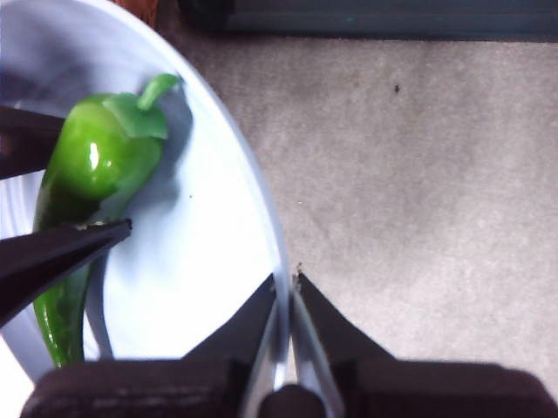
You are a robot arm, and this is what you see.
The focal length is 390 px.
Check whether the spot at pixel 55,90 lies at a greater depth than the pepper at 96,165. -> yes
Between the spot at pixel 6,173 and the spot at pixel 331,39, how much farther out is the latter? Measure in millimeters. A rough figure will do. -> 67
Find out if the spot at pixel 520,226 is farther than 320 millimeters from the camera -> no
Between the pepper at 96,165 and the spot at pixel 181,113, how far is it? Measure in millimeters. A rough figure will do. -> 36
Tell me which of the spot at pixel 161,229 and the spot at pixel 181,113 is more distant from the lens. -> spot at pixel 161,229
